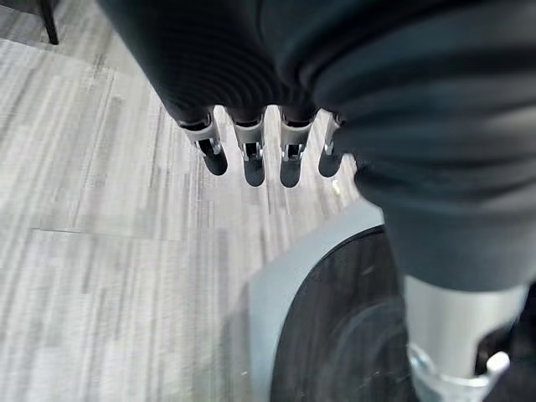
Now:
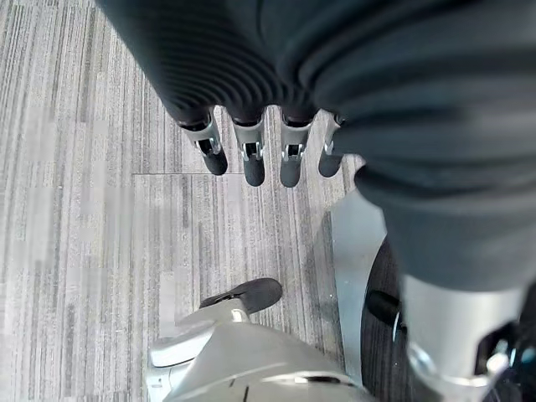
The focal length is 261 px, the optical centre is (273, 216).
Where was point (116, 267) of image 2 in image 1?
out of view
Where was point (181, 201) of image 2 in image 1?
[86, 263]
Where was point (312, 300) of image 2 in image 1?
[227, 379]
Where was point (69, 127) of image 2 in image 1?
out of view
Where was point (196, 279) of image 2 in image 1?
[87, 358]
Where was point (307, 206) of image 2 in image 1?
[229, 274]
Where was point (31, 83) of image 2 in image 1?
out of view
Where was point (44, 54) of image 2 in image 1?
out of view
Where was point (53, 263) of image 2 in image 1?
out of view
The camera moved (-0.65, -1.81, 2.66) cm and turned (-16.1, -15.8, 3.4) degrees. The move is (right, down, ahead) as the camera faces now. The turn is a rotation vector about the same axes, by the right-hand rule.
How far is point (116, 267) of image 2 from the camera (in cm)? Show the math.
In image 1: out of view, so can't triangulate
Estimated depth ~ 56.3 cm
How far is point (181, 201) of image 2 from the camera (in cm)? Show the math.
In image 1: (86, 263)
Lens distortion: small
Corrected for the turn = (86, 263) rotated by (16.1, 15.8, -3.4) degrees = (181, 195)
Disparity in y = 195 - 201 = -6 px, too small to triangulate
Estimated depth ~ 59.2 cm
